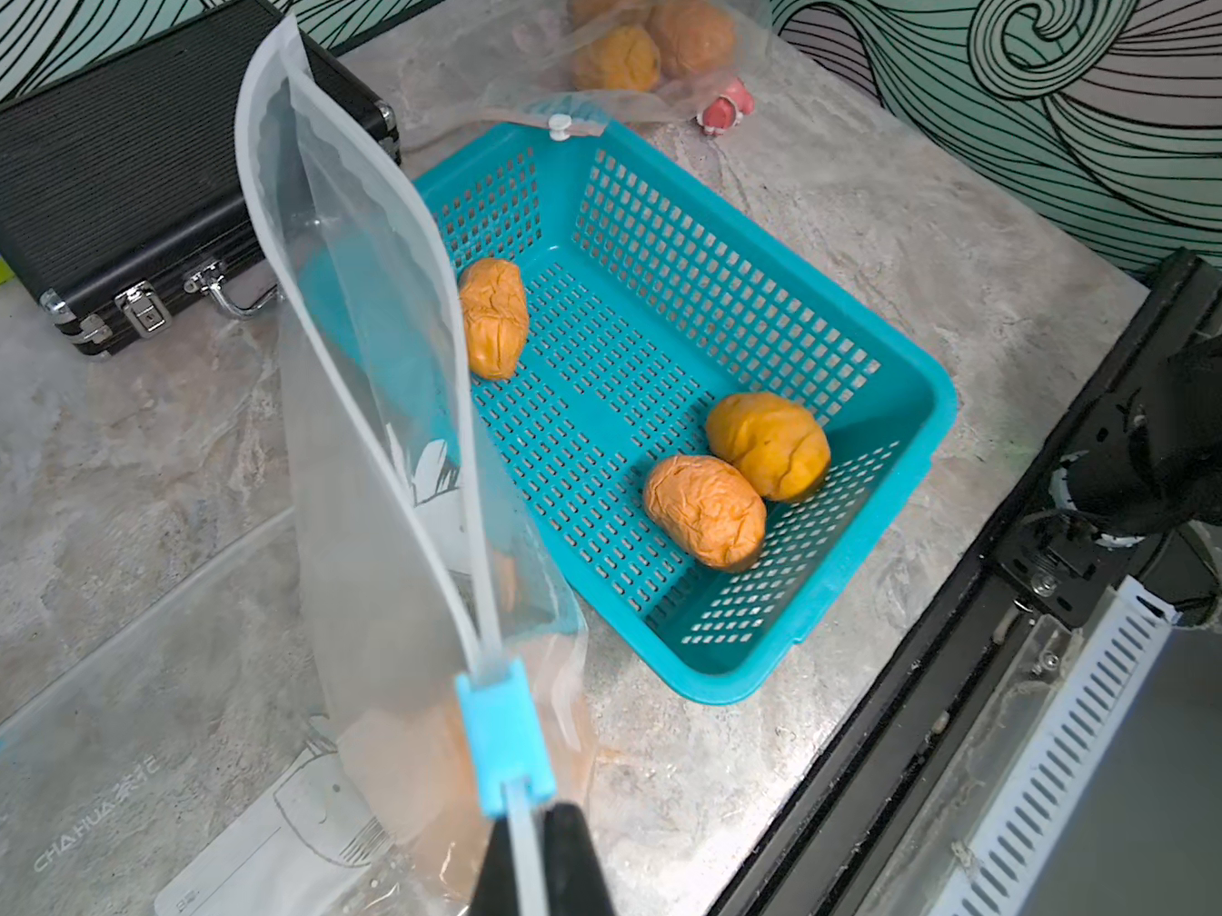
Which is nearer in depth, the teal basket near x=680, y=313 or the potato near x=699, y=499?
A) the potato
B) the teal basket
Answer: A
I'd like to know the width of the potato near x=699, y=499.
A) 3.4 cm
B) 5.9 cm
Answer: B
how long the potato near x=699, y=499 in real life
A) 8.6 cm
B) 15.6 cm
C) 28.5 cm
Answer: A
